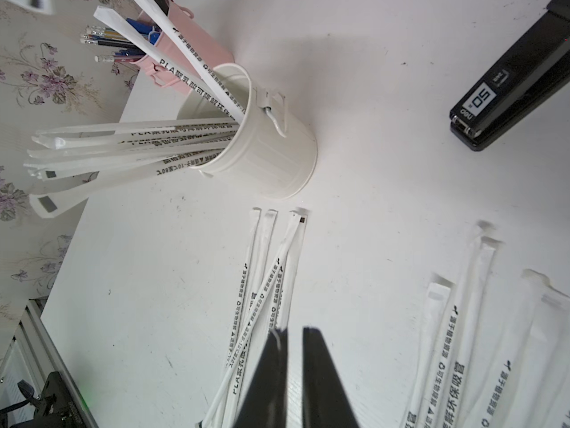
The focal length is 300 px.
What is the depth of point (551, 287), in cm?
19.7
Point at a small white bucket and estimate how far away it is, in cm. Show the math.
Pixel: (268, 158)
Endpoints: (240, 187), (272, 93)
Apparent size = sqrt((272 - 240)^2 + (187 - 93)^2) = 99 px
Physical size: about 8.7 cm
Distance = focal length * physical size / apparent size = 300 * 8.7 / 99 = 26.4 cm
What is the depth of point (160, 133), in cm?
25.7
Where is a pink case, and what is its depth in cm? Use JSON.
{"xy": [215, 54], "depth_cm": 42.8}
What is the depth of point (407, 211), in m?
0.260
